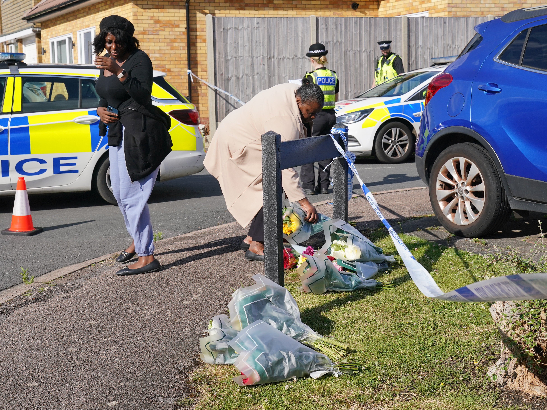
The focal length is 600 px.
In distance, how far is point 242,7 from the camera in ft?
52.3

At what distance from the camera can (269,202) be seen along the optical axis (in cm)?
365

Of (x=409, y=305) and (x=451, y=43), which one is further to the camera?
(x=451, y=43)

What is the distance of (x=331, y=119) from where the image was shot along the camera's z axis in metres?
7.84

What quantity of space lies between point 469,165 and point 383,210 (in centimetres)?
168

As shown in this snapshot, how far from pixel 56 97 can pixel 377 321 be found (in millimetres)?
5246

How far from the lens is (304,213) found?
501 cm

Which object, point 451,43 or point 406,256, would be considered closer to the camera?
point 406,256

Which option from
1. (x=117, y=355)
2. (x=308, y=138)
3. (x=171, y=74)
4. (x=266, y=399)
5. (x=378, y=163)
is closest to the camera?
(x=266, y=399)

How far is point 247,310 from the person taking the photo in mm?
3162

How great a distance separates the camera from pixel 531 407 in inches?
100

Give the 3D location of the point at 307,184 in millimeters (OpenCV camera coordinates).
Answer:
(452, -276, 8070)

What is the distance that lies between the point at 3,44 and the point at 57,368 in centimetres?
2664

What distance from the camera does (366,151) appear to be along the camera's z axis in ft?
35.6

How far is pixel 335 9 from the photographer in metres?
16.9

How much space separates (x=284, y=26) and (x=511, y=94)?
11117 mm

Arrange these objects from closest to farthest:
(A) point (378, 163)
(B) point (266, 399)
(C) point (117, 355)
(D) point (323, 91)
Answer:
(B) point (266, 399) < (C) point (117, 355) < (D) point (323, 91) < (A) point (378, 163)

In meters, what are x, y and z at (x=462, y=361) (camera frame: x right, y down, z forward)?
(0.93, 0.77, 2.95)

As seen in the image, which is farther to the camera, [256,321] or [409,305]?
[409,305]

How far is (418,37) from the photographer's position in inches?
635

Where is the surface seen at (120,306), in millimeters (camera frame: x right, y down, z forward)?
(-1008, 671, 3941)

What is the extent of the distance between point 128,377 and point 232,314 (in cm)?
62

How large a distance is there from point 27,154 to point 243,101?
8.43 meters
